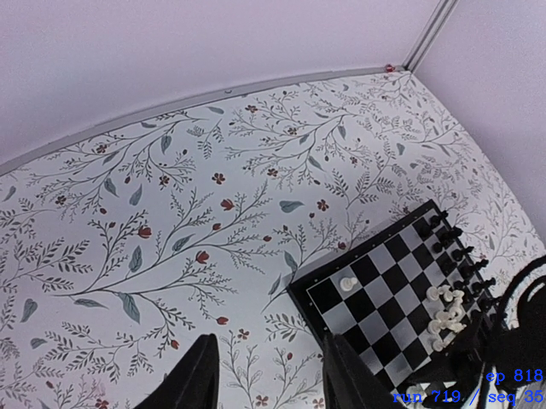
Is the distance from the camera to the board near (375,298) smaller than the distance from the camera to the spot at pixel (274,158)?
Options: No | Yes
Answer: Yes
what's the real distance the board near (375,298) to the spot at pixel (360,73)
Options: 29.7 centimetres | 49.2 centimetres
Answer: 49.2 centimetres
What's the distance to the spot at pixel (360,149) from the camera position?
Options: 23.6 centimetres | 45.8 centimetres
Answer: 45.8 centimetres
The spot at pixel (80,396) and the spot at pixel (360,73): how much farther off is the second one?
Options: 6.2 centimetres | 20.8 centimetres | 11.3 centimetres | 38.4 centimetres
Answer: 38.4 centimetres
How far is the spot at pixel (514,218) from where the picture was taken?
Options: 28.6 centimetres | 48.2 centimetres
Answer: 48.2 centimetres
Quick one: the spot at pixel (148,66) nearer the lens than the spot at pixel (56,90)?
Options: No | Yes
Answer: No
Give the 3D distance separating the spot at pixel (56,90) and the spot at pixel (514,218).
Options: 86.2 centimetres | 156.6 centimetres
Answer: 86.2 centimetres
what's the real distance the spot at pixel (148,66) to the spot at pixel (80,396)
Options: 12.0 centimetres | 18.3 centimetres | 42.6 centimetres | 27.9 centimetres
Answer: 42.6 centimetres
